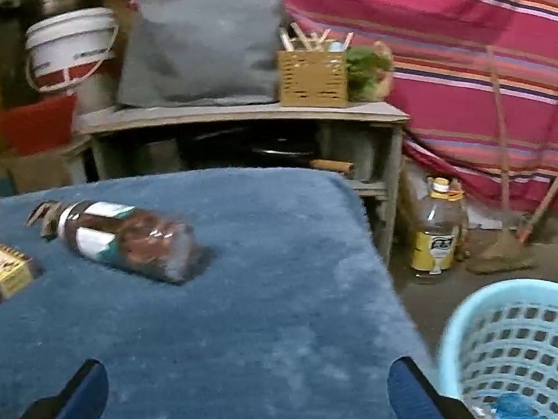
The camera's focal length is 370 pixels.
(1) Give the pixel coordinates of a plastic bottle. Return JSON.
Solution: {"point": [437, 235]}
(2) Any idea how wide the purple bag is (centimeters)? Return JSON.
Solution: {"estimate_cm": null}
(3) Does a 2.5 cm opening suffice to grasp the jar across its width? Return JSON.
Solution: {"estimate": false}
